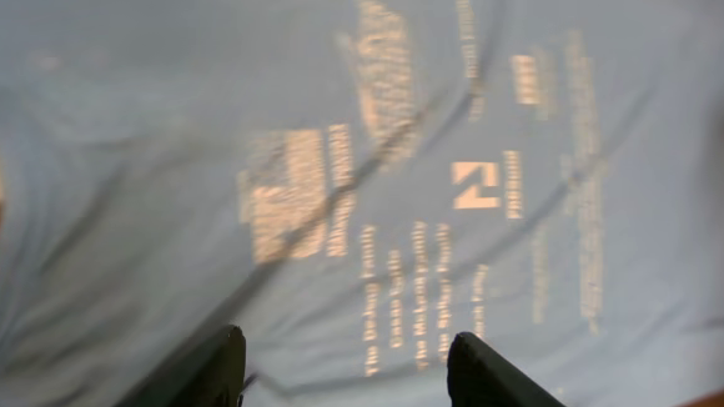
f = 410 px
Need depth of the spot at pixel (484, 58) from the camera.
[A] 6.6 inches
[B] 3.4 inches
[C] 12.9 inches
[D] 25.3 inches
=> C
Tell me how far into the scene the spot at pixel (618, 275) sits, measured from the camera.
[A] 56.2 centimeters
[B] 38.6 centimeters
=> B
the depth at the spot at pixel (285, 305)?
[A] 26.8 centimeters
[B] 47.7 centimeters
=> A
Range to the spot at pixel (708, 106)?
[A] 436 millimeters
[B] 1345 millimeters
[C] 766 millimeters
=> A
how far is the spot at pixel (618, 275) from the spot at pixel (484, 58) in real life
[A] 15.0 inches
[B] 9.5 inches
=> B
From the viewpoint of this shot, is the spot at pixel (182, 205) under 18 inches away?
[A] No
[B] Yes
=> B
